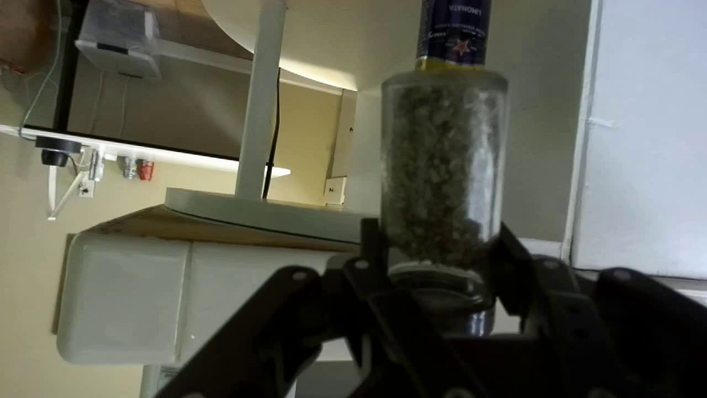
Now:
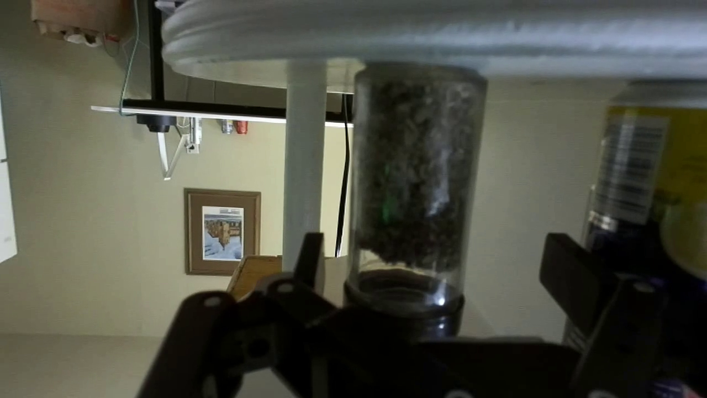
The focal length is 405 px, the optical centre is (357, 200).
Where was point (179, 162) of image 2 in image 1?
[68, 203]
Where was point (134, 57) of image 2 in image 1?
[38, 91]
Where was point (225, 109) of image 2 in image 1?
[134, 143]
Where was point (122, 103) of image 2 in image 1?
[23, 125]
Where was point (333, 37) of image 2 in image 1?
out of view
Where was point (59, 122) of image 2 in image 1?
out of view
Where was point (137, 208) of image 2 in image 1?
[3, 253]
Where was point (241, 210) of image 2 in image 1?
hidden
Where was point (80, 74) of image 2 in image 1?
out of view
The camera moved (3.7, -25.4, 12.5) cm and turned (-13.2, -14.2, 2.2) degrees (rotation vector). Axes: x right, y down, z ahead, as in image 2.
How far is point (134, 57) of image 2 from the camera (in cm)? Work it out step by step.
In image 1: (38, 91)
Lens distortion: small
Without the rotation = (38, 91) rotated by (13.2, 14.2, -2.2) degrees = (153, 18)
Disparity in y = 18 - 57 = -39 px
Pixels from centre = 18 - 200 = -182 px
Depth = (focal length · move down - pixels from centre · move ahead) / disparity = (405 · (-25.4) - (-182) · 12.5) / (-39) = (-10287 - (-2275)) / (-39) = -8012 / (-39) = 205.4 cm
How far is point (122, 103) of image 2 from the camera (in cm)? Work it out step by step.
In image 1: (23, 125)
Lens distortion: small
Without the rotation = (23, 125) rotated by (13.2, 14.2, -2.2) degrees = (147, 52)
Disparity in y = 52 - 103 = -51 px
Pixels from centre = 52 - 200 = -148 px
Depth = (focal length · move down - pixels from centre · move ahead) / disparity = (405 · (-25.4) - (-148) · 12.5) / (-51) = (-10287 - (-1850)) / (-51) = -8437 / (-51) = 165.4 cm
